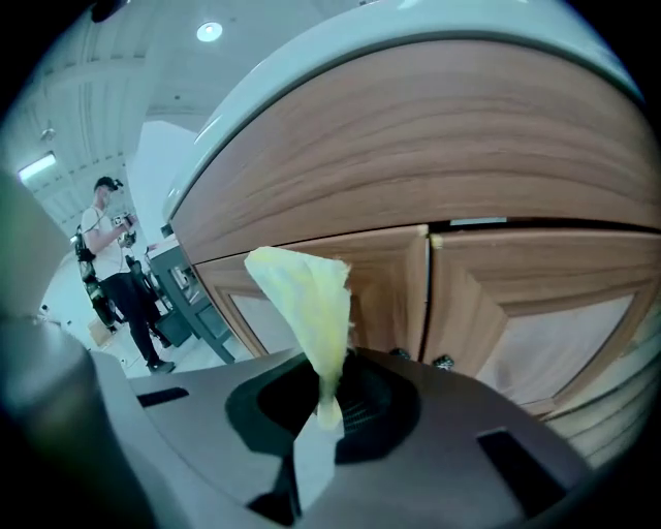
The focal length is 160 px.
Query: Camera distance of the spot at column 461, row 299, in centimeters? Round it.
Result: 6 centimeters
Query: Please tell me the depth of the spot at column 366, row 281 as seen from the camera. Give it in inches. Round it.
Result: 3 inches
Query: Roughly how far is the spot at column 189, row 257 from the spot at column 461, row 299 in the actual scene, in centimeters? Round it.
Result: 29 centimeters
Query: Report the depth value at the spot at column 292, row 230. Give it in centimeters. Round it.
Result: 8 centimeters
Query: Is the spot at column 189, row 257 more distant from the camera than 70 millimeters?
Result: yes
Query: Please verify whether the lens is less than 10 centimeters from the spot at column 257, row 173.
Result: yes
